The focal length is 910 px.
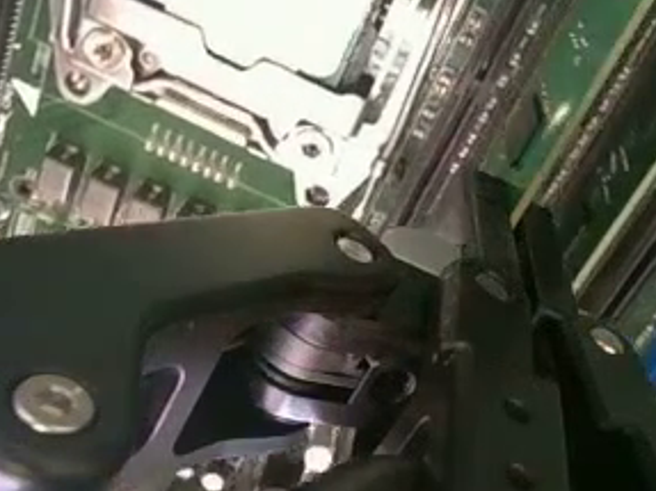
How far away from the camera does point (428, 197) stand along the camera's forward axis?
195 mm

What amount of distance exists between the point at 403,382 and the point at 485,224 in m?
0.041

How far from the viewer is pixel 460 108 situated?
18.4 cm

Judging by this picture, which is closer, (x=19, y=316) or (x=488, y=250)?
(x=19, y=316)

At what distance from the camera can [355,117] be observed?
18.6cm

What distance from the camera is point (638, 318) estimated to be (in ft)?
0.656

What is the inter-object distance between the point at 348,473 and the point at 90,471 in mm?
26

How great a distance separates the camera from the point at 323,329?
0.116 meters

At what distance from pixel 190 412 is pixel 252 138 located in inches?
3.84

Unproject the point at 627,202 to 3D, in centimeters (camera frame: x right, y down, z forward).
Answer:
(5.4, -0.8, 16.0)

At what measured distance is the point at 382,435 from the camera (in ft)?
0.378

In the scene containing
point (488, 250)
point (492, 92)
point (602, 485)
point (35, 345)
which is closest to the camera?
point (35, 345)

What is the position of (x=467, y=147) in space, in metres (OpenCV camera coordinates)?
(0.029, -0.020, 0.188)

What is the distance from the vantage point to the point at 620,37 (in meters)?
0.150

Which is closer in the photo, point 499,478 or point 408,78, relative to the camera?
point 499,478

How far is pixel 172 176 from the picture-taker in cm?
20.8

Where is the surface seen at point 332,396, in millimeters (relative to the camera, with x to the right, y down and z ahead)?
(1, 19, 115)

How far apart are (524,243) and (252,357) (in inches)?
2.27

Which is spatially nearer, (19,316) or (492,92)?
(19,316)

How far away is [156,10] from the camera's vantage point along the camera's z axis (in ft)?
0.598

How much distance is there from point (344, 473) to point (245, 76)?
0.375 feet

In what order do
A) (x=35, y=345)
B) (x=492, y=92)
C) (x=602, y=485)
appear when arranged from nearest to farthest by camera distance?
(x=35, y=345), (x=602, y=485), (x=492, y=92)

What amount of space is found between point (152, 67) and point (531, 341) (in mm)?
108
